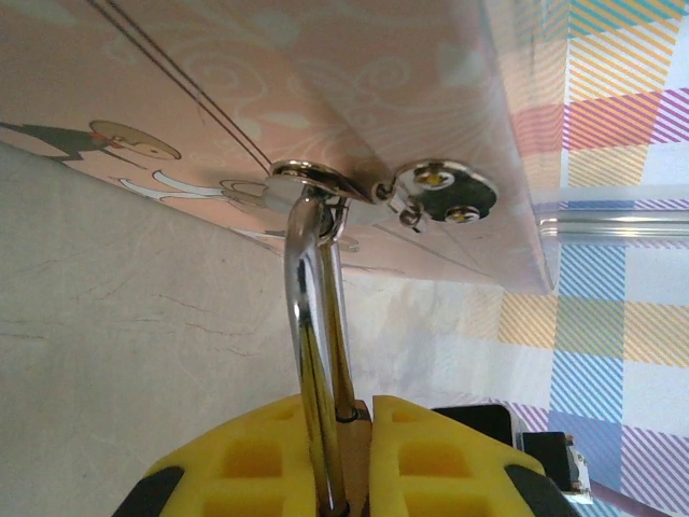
depth order the padlock at x=310, y=335 vs the spot at pixel x=86, y=279 - farther: spot at pixel x=86, y=279
depth of the spot at pixel x=356, y=208 (cm): 7.4
the spot at pixel x=251, y=241 z distance from camera (cm): 13.8
distance camera to the spot at pixel x=615, y=131 (cm): 50.8
camera proximity the spot at pixel x=192, y=218 vs the spot at pixel x=532, y=395: spot at pixel x=192, y=218
estimated 3D distance, the padlock at x=310, y=335 to the spot at pixel x=615, y=131 (cm): 58.5
the spot at pixel x=450, y=363 z-depth (cm): 38.0
